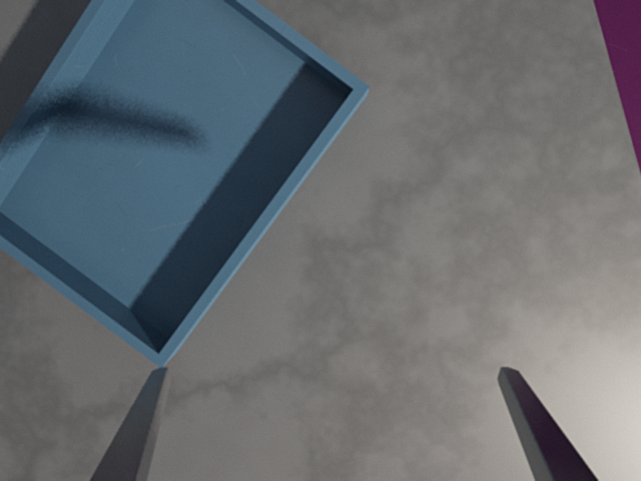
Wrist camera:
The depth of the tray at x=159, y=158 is twenty-four centimetres.
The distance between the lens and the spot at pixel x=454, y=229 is twenty-five centimetres.
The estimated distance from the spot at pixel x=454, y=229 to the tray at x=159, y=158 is fifteen centimetres.
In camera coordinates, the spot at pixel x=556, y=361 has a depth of twenty-five centimetres.
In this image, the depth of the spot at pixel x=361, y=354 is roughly twenty-six centimetres.
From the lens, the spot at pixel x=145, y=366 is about twenty-six centimetres away.
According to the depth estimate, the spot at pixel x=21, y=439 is twenty-six centimetres from the camera.
